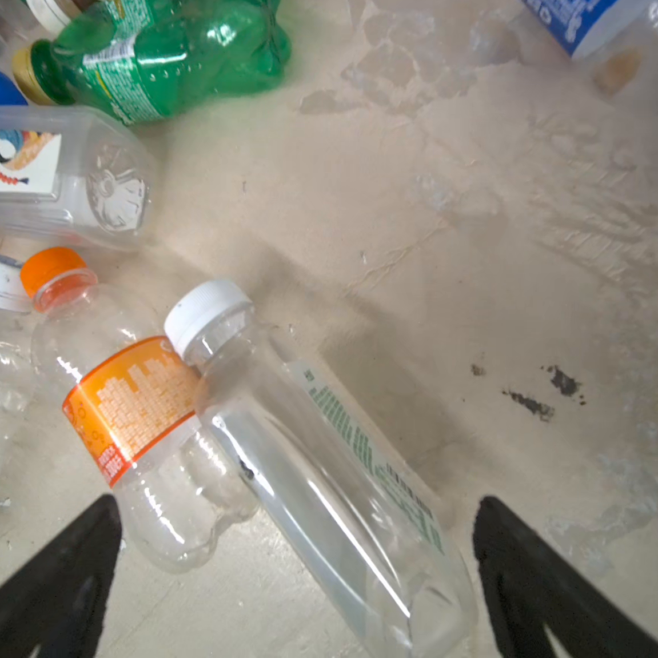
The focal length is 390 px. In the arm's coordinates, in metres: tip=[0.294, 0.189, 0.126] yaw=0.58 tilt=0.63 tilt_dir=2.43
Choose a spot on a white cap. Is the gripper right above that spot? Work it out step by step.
White cap: pixel (215, 296)
Spot straight below the gripper: (321, 472)
Gap right in the picture: about -0.047 m
Gap up in the picture: about 0.065 m
Picture right, in the arm's axes = (cos(yaw), sin(yaw)) = (cos(0.58), sin(0.58)) = (0.836, 0.548)
Picture up, in the arm's axes = (-sin(yaw), cos(yaw)) = (-0.548, 0.836)
Move = gap right * picture right + gap up * picture up = -0.047 * (0.836, 0.548) + 0.065 * (-0.548, 0.836) = (-0.075, 0.029) m
Target = tip + move = (0.294, 0.189) + (-0.075, 0.029) = (0.219, 0.218) m
Length of the move = sqrt((-0.075)^2 + 0.029^2) = 0.080 m
Lined up (within 0.02 m)? 0.080 >= 0.02, so no
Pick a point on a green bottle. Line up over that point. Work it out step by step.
Green bottle: pixel (180, 39)
Spot straight below the gripper: (321, 472)
Gap right in the picture: about -0.066 m
Gap up in the picture: about 0.182 m
Picture right, in the arm's axes = (cos(yaw), sin(yaw)) = (cos(0.58), sin(0.58)) = (0.836, 0.548)
Picture up, in the arm's axes = (-sin(yaw), cos(yaw)) = (-0.548, 0.836)
Move = gap right * picture right + gap up * picture up = -0.066 * (0.836, 0.548) + 0.182 * (-0.548, 0.836) = (-0.155, 0.116) m
Target = tip + move = (0.294, 0.189) + (-0.155, 0.116) = (0.139, 0.305) m
Length of the move = sqrt((-0.155)^2 + 0.116^2) = 0.194 m
Already lined up (within 0.02 m)? 0.194 >= 0.02, so no
